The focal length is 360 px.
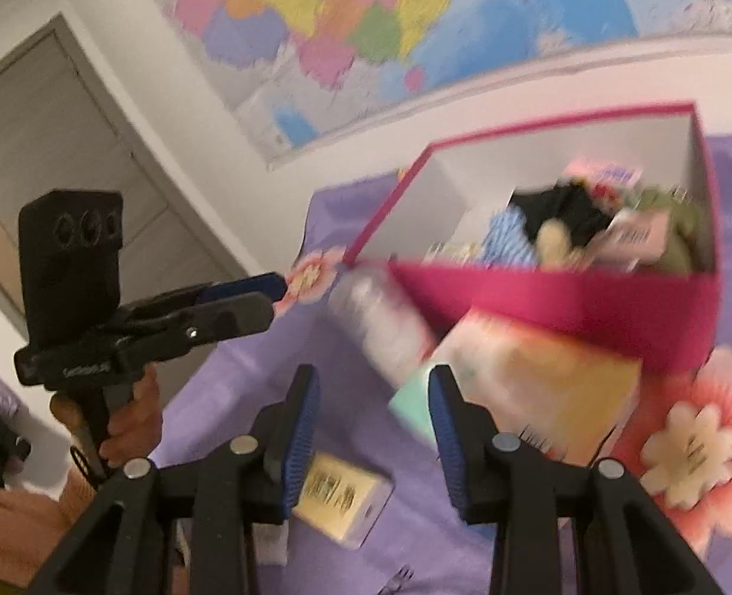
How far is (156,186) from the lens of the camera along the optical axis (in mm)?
1259

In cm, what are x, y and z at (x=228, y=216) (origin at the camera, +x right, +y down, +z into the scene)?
(-54.0, -31.4, 132.8)

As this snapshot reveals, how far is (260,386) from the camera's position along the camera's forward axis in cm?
42.0

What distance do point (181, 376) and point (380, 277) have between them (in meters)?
1.446

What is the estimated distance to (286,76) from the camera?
514 millimetres

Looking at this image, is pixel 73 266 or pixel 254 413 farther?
pixel 254 413

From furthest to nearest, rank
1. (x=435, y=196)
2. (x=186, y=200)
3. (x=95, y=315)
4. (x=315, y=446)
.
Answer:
1. (x=186, y=200)
2. (x=435, y=196)
3. (x=315, y=446)
4. (x=95, y=315)

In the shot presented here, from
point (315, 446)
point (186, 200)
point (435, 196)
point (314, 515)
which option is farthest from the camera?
point (186, 200)

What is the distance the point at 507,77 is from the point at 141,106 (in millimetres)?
1399

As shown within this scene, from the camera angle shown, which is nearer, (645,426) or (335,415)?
(645,426)

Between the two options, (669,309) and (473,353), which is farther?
(473,353)

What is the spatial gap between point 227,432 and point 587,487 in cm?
40.7

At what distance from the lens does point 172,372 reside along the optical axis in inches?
53.42

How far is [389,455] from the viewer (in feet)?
0.825

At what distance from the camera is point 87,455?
0.588ft

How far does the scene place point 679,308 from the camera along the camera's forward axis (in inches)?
4.91

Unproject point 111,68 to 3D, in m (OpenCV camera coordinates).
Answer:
(-1.086, -0.948, 1.010)

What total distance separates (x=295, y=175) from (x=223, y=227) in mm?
827

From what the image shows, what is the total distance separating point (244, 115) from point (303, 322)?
1.686ft

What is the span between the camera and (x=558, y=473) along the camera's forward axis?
0.224 feet

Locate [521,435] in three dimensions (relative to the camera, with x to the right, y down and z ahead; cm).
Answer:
(7.5, 6.7, 15.5)

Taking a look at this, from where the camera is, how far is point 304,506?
23.1 centimetres

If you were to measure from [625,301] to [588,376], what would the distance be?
4.2cm
